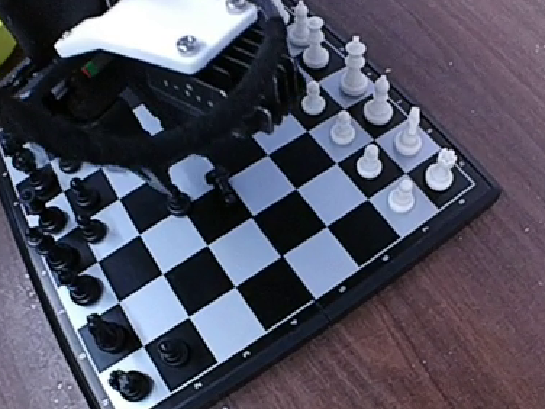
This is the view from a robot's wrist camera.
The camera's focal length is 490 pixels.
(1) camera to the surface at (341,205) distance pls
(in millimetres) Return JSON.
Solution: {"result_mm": 297}
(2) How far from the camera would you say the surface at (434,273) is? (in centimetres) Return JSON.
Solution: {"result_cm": 28.9}
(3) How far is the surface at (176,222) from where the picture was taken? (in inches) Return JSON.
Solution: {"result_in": 11.8}
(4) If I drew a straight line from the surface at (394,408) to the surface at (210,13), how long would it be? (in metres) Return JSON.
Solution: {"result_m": 0.220}
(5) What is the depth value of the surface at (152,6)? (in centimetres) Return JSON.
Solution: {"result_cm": 16.9}
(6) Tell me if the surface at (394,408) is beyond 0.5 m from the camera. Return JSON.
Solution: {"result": false}
